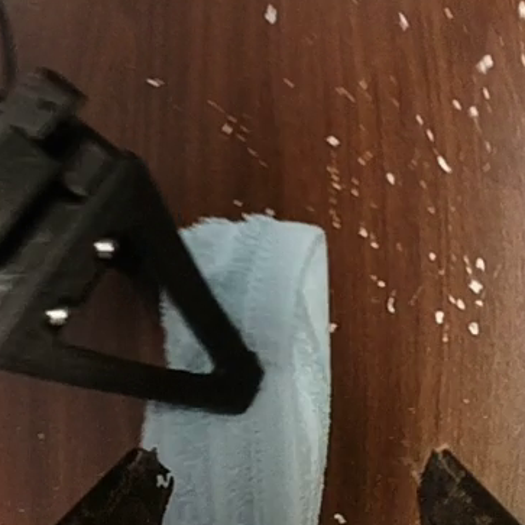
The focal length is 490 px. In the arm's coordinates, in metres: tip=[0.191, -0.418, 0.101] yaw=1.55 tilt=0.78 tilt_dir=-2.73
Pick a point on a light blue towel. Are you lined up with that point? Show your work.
Light blue towel: at (265, 492)
Spot straight below the gripper: (372, 425)
Error right in the picture ≈ -0.038 m
Error up in the picture ≈ -0.027 m
Picture right, in the arm's axes = (cos(yaw), sin(yaw)) = (cos(1.55), sin(1.55)) = (0.021, 1.000)
Picture up, in the arm's axes = (-sin(yaw), cos(yaw)) = (-1.000, 0.021)
Move = error right * picture right + error up * picture up = -0.038 * (0.021, 1.000) + (-0.027) * (-1.000, 0.021) = (0.026, -0.039) m
Goal = tip + move = (0.191, -0.418) + (0.026, -0.039) = (0.217, -0.457) m
Distance to move = sqrt(0.026^2 + (-0.039)^2) = 0.047 m
Lined up (within 0.02 m)? 0.047 >= 0.02, so no
